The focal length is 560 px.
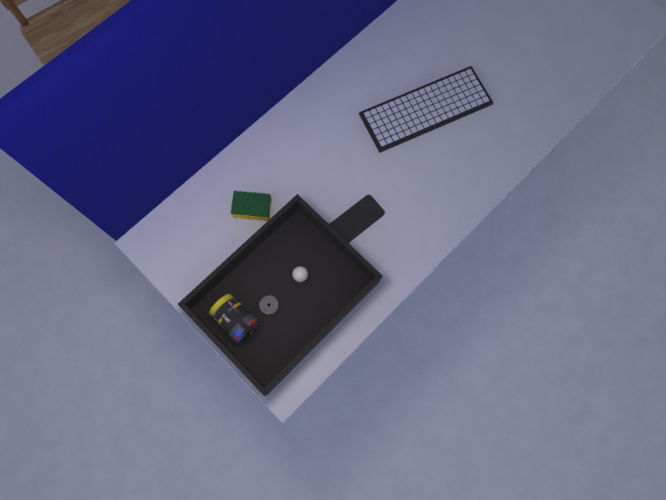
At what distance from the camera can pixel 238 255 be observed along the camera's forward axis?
1384 mm

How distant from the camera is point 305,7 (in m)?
1.58

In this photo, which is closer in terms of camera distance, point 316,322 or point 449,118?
point 316,322

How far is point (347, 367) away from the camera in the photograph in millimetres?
2202

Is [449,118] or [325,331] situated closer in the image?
[325,331]

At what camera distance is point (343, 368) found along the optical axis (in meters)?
2.20

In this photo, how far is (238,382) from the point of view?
2.17 meters

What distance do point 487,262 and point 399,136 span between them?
985 mm

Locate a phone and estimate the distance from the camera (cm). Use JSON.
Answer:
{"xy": [358, 218], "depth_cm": 148.0}

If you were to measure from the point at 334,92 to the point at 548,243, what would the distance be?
1.26 metres

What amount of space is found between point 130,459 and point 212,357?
47.0 cm

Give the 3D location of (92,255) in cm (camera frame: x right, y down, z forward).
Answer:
(-98.1, 2.2, 229.0)

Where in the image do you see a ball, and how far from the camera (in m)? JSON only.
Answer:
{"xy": [300, 274], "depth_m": 1.402}

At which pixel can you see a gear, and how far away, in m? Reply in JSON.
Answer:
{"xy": [271, 307], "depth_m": 1.404}

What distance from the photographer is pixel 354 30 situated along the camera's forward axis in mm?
1923

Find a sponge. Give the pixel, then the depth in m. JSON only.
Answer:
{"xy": [250, 206], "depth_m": 1.449}

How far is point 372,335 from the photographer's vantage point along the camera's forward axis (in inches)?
88.05

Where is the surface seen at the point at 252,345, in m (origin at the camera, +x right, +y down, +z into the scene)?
(-0.199, 0.237, 1.392)

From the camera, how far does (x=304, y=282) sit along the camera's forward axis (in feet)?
4.71

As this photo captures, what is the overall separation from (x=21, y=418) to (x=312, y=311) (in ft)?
4.63

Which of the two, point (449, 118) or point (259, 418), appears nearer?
point (449, 118)
